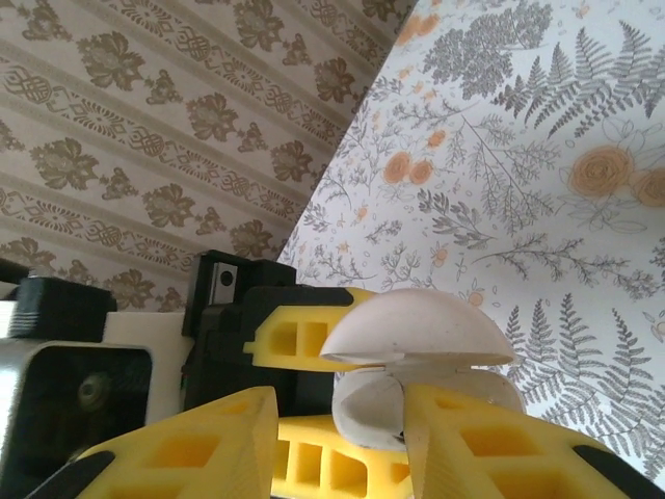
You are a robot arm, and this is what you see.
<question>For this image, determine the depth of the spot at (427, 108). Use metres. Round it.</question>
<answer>The estimated depth of the spot at (427, 108) from the camera is 0.46 m.</answer>
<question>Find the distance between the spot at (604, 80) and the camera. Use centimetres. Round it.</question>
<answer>Looking through the camera, the spot at (604, 80) is about 31 cm away.</answer>
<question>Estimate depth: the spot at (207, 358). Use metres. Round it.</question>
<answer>In this image, the depth of the spot at (207, 358) is roughly 0.15 m.</answer>
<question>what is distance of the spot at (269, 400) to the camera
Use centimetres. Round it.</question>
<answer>The distance between the lens and the spot at (269, 400) is 9 cm.</answer>
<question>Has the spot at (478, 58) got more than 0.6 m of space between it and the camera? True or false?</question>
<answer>false</answer>
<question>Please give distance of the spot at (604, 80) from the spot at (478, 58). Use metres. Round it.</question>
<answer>distance from the spot at (604, 80) to the spot at (478, 58) is roughly 0.15 m</answer>
